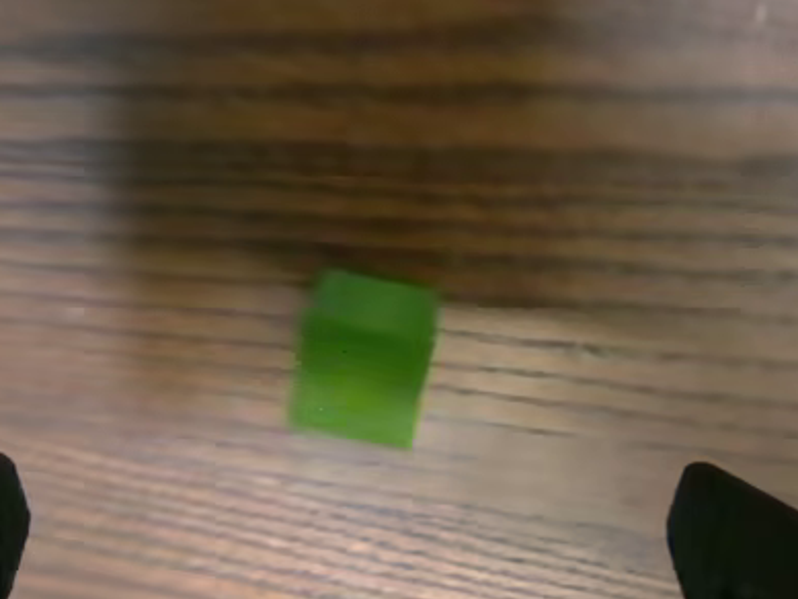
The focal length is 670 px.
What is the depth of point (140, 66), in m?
0.14
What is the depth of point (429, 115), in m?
0.14
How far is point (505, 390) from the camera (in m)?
0.15
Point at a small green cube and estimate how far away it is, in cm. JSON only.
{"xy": [366, 360], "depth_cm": 12.9}
